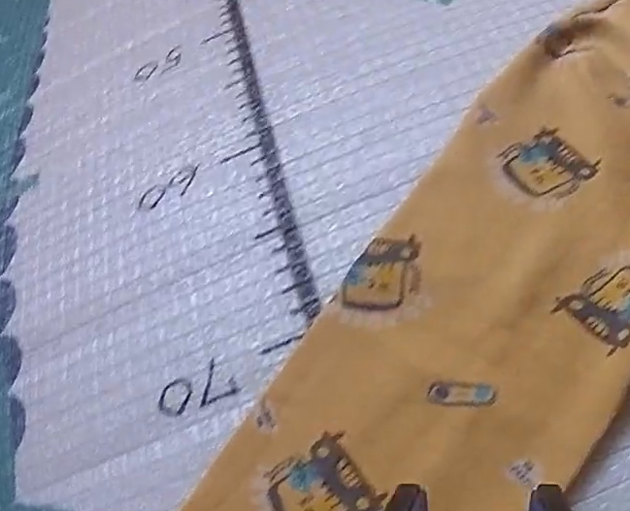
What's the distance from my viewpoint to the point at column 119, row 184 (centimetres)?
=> roughly 32.6 centimetres
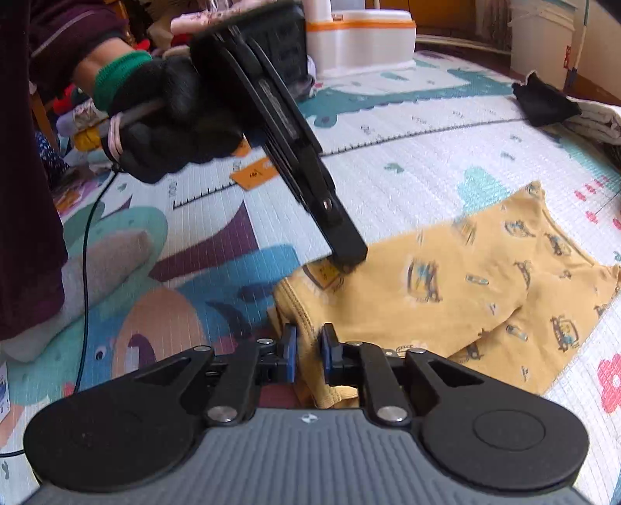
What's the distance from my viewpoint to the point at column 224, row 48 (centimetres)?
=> roughly 13.0 centimetres
